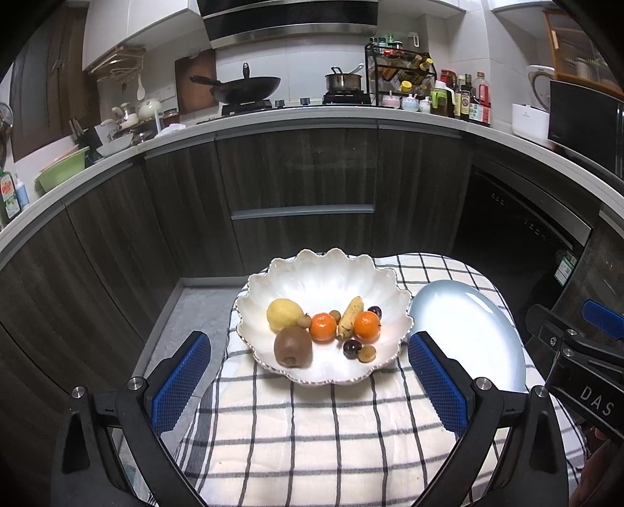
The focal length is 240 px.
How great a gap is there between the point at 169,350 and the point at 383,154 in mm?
1242

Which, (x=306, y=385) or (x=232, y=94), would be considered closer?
(x=306, y=385)

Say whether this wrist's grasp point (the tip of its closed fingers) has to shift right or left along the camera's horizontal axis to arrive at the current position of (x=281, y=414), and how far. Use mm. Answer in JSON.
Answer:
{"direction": "left", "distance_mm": 39}

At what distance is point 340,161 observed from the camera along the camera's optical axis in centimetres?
82.8

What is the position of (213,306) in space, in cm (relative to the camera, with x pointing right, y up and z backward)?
(-49.1, -21.3, -115.0)

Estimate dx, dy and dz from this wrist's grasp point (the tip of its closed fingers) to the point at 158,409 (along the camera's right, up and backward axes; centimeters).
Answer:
(-5.0, -1.4, 7.3)

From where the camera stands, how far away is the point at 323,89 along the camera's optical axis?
3.587 ft

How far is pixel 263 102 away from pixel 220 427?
1147mm

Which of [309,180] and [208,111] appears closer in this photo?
[309,180]

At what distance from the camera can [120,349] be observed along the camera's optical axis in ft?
2.179

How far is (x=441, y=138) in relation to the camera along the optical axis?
2.404 ft

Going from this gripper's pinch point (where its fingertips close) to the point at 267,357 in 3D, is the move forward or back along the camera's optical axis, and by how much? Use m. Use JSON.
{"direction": "forward", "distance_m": 0.208}

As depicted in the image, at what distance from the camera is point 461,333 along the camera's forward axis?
14.55 inches

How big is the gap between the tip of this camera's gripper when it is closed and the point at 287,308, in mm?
257

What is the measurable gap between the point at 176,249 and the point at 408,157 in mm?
1128

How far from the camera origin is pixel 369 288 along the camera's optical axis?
45.6cm

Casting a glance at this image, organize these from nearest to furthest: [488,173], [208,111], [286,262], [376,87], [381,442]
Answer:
[381,442] → [286,262] → [488,173] → [376,87] → [208,111]

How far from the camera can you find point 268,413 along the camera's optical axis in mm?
294

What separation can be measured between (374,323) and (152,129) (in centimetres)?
149.4

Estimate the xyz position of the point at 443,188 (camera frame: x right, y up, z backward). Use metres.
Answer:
(0.568, 0.322, -0.864)

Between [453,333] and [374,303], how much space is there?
16.6 cm

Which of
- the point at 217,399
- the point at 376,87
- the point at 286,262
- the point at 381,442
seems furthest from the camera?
the point at 376,87

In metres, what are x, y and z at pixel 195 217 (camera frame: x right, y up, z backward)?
(-0.507, 0.208, -0.967)

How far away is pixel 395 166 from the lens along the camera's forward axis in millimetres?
825

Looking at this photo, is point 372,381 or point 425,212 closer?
point 372,381

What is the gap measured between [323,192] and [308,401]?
0.770m

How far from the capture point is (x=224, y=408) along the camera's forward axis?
0.299 meters
